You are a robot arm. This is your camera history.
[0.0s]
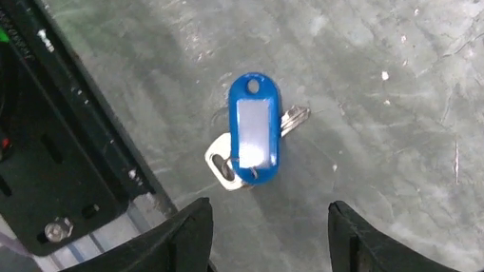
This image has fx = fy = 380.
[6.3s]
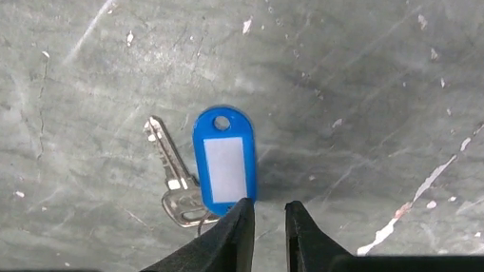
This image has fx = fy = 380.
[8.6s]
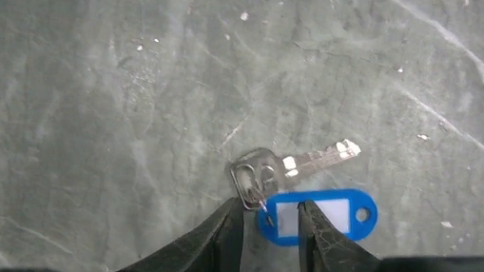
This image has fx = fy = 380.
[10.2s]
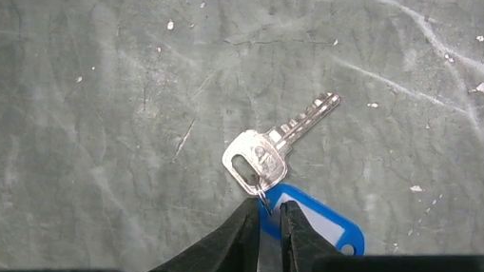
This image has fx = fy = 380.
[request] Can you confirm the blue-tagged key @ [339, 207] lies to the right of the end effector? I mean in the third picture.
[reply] Yes.
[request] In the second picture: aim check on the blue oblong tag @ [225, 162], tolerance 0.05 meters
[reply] Yes.
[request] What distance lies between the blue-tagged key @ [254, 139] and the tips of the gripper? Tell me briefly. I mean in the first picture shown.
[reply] 0.031 meters, roughly.
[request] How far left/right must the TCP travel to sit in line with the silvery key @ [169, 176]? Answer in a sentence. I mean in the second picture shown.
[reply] I'd say 0.044 meters left.
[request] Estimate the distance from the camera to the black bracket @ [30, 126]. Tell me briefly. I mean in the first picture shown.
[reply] Roughly 0.179 meters.
